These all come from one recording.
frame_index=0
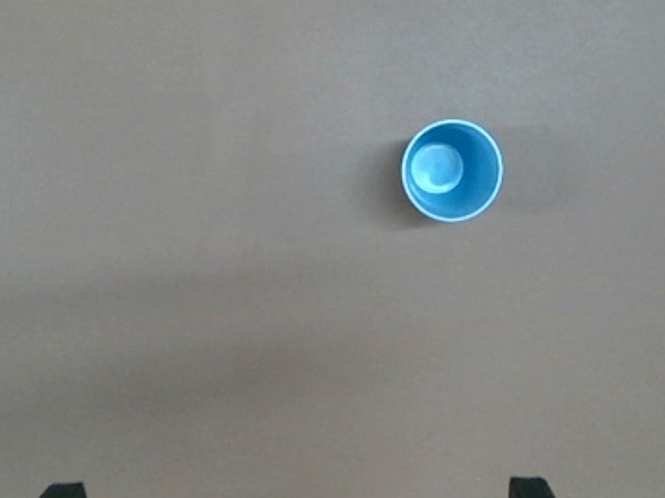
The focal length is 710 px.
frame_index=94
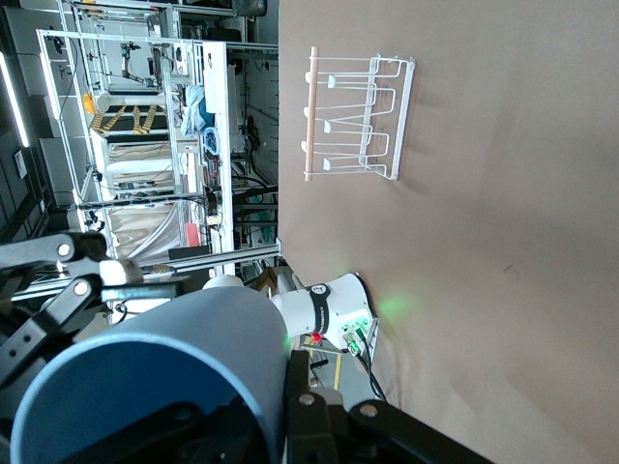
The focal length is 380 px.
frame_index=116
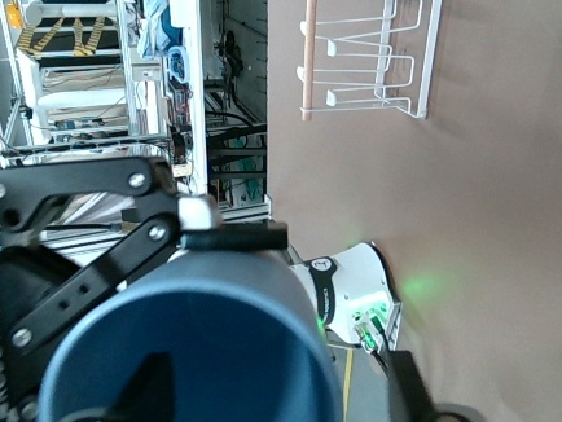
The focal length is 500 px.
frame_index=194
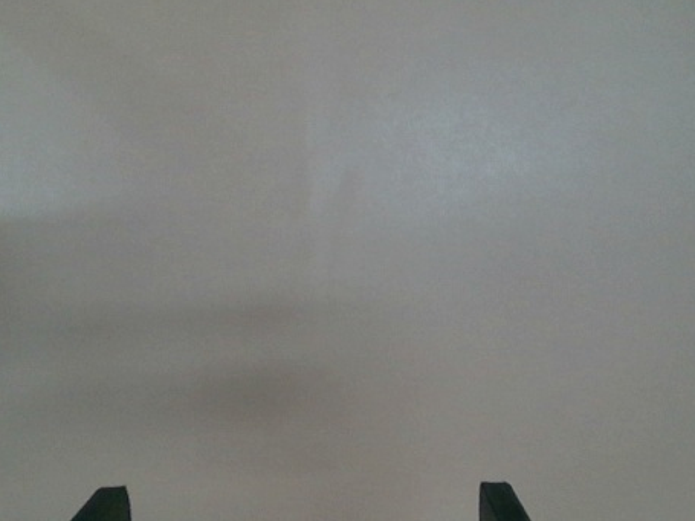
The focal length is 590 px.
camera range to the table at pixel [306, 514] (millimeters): 693
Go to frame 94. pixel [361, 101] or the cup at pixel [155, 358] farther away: pixel [361, 101]
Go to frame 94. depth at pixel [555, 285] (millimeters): 494
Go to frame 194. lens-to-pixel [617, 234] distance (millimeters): 658
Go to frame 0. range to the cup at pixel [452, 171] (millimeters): 651
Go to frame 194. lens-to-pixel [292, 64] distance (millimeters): 648
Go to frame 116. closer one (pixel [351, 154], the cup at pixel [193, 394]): cup at pixel [193, 394]
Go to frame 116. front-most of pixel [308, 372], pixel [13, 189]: pixel [308, 372]
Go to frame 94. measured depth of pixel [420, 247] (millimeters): 746
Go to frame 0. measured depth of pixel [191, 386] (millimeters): 698
